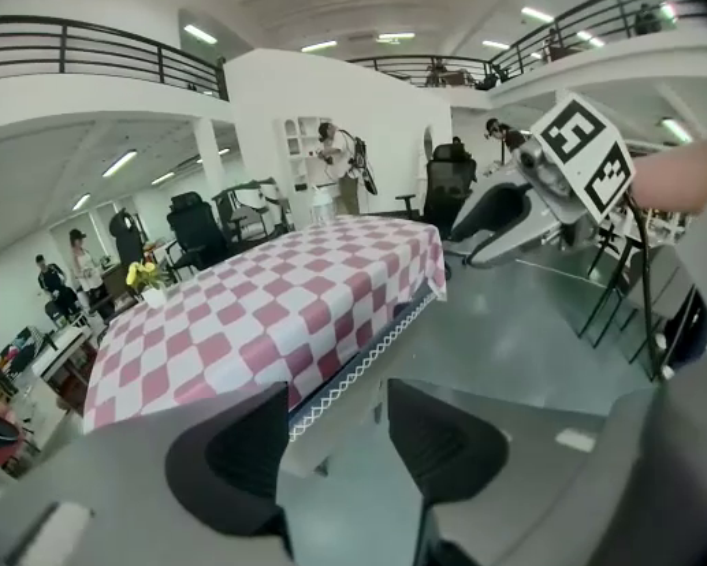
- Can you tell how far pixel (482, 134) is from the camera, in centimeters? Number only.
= 328.1
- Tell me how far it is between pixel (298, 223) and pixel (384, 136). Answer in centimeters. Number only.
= 186.5
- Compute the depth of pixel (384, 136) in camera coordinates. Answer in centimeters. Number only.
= 264.7
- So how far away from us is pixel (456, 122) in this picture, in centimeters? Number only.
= 322.3
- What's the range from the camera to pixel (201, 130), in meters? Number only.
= 2.074
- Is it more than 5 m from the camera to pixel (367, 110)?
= No.
